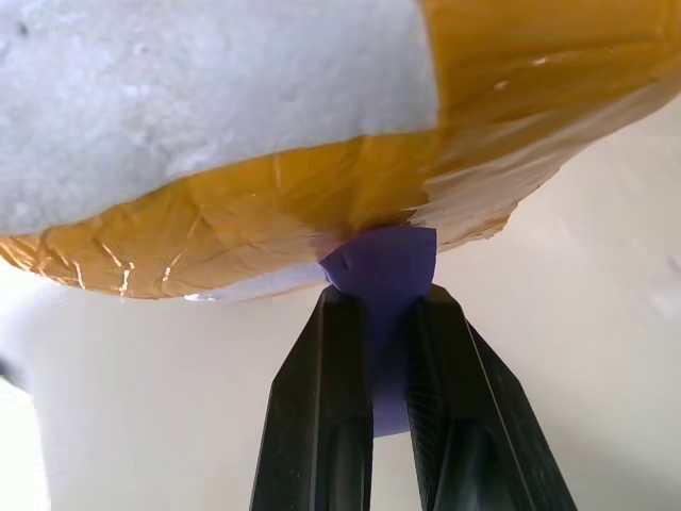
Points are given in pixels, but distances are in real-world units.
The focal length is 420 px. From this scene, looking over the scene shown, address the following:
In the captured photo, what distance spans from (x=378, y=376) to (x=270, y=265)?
3.2cm

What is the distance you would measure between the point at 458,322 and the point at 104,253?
64 mm

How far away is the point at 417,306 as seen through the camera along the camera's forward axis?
3.15 inches

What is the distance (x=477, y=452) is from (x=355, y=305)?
0.105 feet

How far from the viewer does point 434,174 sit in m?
0.065

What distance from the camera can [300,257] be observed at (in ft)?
0.275

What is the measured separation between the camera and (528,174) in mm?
75

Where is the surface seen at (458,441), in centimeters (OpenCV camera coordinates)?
(1.8, 2.8, 6.2)

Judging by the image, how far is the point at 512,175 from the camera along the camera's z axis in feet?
0.241

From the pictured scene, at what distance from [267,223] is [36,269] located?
51 mm

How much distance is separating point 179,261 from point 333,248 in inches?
1.17

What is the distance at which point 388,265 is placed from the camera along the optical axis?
0.077 metres

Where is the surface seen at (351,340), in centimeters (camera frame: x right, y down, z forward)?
(0.2, 1.5, 7.3)

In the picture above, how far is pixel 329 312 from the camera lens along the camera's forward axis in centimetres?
7.8

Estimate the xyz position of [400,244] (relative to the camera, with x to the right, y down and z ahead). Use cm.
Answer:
(1.1, -0.2, 7.6)

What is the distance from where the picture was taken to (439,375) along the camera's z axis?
0.219ft

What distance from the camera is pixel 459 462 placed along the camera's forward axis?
63 mm
